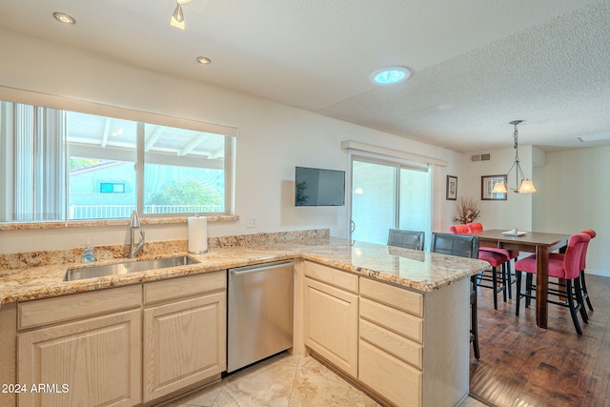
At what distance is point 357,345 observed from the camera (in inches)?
72.8

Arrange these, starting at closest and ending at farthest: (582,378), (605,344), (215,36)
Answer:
1. (215,36)
2. (582,378)
3. (605,344)

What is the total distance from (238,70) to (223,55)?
21cm

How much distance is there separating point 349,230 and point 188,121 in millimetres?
2202

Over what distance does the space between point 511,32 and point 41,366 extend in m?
3.09

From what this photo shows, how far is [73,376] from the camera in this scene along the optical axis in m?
1.44

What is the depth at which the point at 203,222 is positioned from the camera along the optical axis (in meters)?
2.21

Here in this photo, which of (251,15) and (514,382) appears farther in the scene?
(514,382)

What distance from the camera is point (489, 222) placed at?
17.3 feet

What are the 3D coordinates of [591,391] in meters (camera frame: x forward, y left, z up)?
(1.88, -1.94, -1.27)

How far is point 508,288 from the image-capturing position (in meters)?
3.69

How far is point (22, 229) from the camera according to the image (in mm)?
1704

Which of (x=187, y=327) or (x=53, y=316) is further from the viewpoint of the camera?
(x=187, y=327)

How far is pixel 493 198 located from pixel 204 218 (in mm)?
5244

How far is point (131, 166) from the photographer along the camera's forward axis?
2.14 metres

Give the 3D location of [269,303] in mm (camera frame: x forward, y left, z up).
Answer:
(2123, 273, -764)

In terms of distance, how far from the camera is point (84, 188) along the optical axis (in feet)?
6.41

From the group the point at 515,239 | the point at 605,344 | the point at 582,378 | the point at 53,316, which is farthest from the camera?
the point at 515,239

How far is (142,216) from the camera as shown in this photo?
2.16 meters

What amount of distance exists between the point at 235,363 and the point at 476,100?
3126 mm

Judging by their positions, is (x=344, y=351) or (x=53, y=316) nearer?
(x=53, y=316)

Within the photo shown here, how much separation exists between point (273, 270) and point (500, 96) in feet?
8.54

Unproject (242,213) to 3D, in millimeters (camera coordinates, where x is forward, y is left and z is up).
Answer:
(2596, 582, -98)
